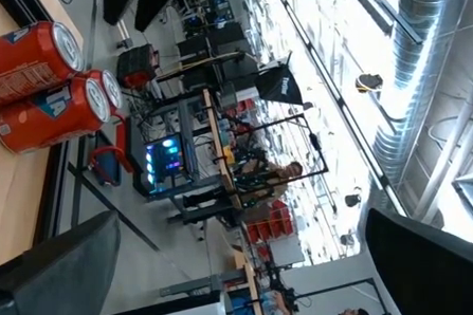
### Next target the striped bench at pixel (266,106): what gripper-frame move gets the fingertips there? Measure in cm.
Not visible

